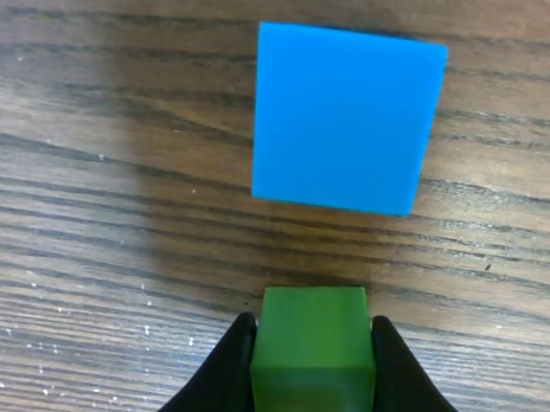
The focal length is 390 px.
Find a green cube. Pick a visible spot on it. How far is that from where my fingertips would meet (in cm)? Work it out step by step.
Where the fingertips would meet: at (319, 336), depth ≈ 9.9 cm
Green cube: at (309, 338), depth ≈ 8.4 cm
Forward = object depth − fingertip depth = 8.4 − 9.9 = -1.5 cm
Right of the fingertips ≈ -0.2 cm
Down from the fingertips ≈ -0.4 cm
Straight-line distance = √(forward² + right² + down²) = √((-1.5)² + (-0.2)² + (-0.4)²) = 1.6 cm
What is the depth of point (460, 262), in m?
0.096
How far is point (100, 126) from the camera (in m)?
0.087
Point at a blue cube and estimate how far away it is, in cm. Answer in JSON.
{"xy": [346, 117], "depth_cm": 6.3}
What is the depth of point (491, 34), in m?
0.075
